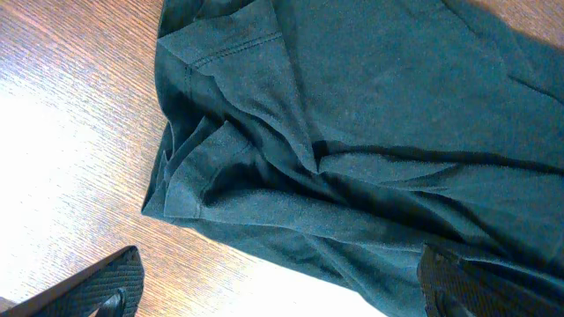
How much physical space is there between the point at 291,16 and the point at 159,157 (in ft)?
0.44

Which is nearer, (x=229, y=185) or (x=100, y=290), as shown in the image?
(x=100, y=290)

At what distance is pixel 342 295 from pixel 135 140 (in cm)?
20.5

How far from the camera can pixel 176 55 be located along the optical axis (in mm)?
182

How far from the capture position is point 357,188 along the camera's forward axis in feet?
0.72

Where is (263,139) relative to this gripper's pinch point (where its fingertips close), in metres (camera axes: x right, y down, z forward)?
(-0.013, -0.048, 0.108)

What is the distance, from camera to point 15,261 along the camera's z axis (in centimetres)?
21.4

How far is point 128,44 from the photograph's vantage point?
0.19 metres

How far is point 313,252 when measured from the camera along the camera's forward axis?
0.753ft

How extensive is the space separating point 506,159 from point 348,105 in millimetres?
136

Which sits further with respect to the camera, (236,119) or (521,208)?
(521,208)

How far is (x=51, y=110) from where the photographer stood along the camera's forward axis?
194 millimetres

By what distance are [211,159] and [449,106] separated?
0.18 metres

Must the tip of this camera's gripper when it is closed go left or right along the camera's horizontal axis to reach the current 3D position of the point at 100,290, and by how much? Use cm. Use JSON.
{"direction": "left", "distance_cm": 4.7}

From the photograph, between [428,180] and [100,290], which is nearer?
[100,290]

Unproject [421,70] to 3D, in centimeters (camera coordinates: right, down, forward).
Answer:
(10.1, -6.4, 20.7)

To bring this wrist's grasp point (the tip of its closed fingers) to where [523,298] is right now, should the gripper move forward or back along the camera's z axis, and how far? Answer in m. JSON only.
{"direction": "back", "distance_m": 0.035}

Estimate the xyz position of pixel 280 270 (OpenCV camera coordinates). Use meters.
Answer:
(-0.002, 0.091, 0.232)

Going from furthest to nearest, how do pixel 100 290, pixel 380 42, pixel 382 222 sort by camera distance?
pixel 382 222 → pixel 380 42 → pixel 100 290

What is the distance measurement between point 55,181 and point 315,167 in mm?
188

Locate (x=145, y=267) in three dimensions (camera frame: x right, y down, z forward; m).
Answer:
(-0.108, 0.085, 0.223)

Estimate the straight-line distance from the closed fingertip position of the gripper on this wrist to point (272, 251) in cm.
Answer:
13.5

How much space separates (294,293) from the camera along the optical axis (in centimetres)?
23.7

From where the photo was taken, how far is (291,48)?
197 millimetres

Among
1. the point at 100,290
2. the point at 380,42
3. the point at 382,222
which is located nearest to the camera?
the point at 100,290

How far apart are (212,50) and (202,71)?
0.050 feet

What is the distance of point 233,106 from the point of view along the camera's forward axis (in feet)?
0.65
